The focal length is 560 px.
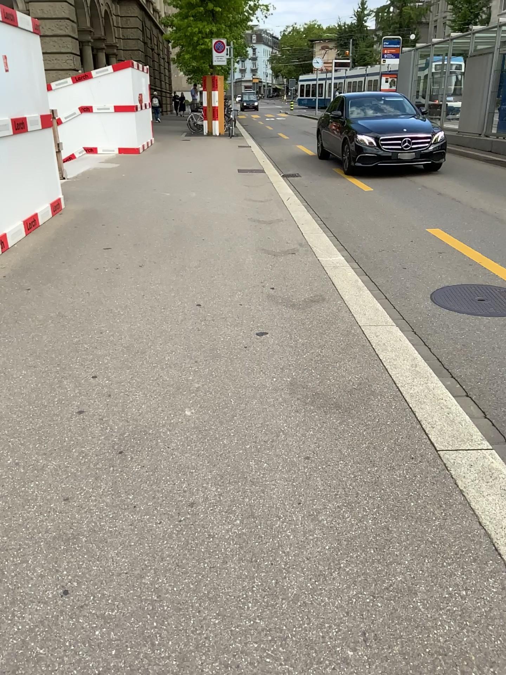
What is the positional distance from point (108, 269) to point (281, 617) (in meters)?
3.56

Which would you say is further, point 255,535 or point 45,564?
point 255,535

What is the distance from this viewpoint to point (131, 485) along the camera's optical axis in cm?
212

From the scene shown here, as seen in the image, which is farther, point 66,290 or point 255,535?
point 66,290

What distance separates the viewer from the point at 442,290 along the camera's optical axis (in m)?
4.52

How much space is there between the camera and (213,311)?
12.6ft

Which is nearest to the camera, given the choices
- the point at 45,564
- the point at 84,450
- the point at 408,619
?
the point at 408,619

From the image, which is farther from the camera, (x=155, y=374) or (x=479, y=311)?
(x=479, y=311)

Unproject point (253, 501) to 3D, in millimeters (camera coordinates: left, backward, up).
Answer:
(4, -2059, -608)

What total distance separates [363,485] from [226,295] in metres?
2.24

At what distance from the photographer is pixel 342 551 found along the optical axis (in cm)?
184

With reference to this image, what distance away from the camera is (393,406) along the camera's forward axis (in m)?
2.72

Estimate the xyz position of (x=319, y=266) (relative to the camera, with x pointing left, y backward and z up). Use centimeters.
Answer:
(-56, -485, 60)

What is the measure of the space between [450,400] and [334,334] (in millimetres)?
906

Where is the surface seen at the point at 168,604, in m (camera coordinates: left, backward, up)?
(0.25, -1.63, -0.78)

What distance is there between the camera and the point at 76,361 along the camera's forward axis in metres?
3.07

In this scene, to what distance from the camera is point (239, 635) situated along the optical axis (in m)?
1.54

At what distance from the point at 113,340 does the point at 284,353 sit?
102cm

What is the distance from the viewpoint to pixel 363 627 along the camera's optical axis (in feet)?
5.17

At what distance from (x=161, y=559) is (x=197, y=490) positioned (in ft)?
1.16

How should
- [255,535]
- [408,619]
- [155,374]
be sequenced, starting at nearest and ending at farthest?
[408,619]
[255,535]
[155,374]

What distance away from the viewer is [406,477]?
2.21m

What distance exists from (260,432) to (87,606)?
107 cm
